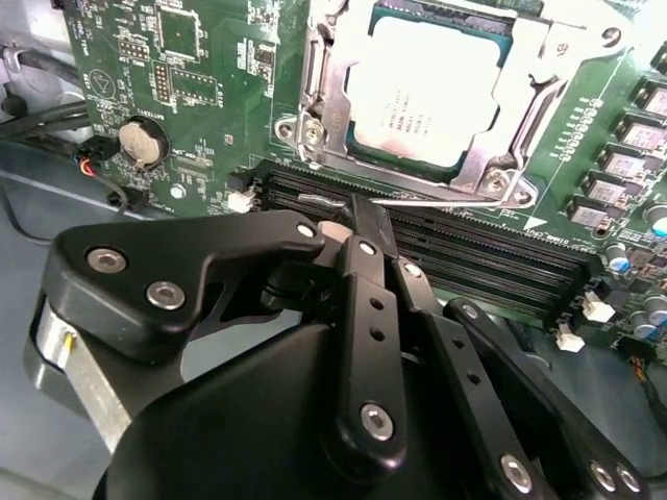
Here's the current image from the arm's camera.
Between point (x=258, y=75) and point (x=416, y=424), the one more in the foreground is point (x=416, y=424).
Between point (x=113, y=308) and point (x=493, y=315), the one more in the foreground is point (x=113, y=308).
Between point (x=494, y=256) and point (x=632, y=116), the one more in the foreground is point (x=632, y=116).
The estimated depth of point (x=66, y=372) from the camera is 7.4 centimeters.
